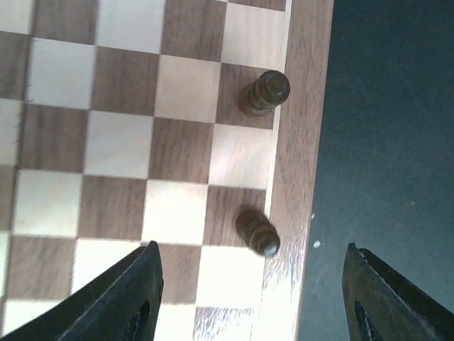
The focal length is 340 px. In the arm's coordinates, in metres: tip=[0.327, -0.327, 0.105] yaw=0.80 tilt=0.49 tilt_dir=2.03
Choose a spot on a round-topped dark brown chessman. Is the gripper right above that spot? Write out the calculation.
Round-topped dark brown chessman: at (255, 228)
Spot straight below the gripper: (229, 215)
Error right in the picture ≈ 0.008 m
Error up in the picture ≈ 0.000 m
Picture right, in the arm's axes = (cos(yaw), sin(yaw)) = (cos(0.80), sin(0.80)) = (0.697, 0.717)
Picture up, in the arm's axes = (-sin(yaw), cos(yaw)) = (-0.717, 0.697)
Move = error right * picture right + error up * picture up = 0.008 * (0.697, 0.717) + 0.000 * (-0.717, 0.697) = (0.006, 0.006) m
Goal = tip + move = (0.327, -0.327) + (0.006, 0.006) = (0.333, -0.321) m
Distance to move = sqrt(0.006^2 + 0.006^2) = 0.008 m
Lined up (within 0.02 m)? 0.008 < 0.02, so yes
